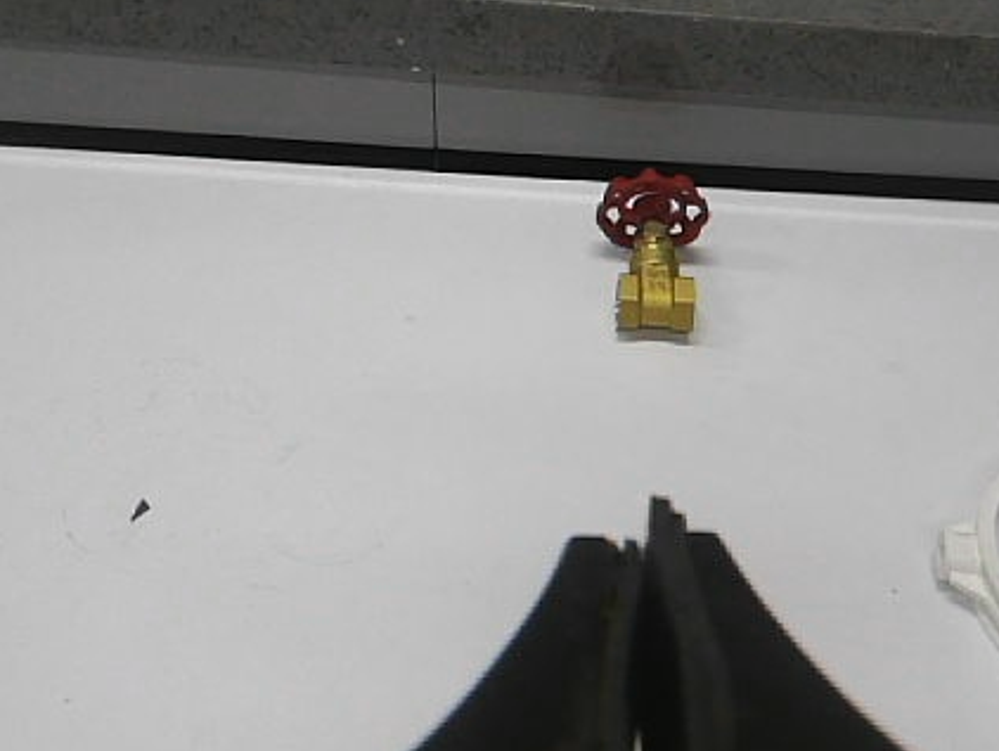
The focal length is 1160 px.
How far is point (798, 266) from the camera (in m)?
0.559
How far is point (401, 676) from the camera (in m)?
0.373
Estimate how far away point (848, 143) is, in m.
0.596
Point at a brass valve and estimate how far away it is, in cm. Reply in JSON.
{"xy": [654, 212], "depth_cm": 53.4}
